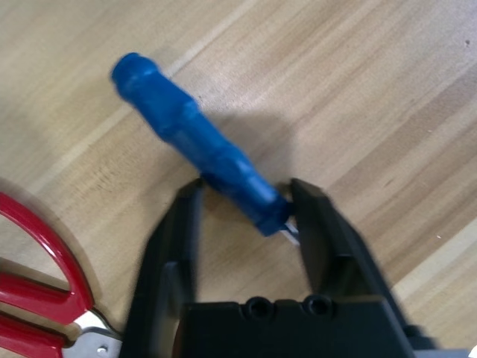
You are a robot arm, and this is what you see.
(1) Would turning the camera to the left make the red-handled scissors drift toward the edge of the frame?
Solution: no
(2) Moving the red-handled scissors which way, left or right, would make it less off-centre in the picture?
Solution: right
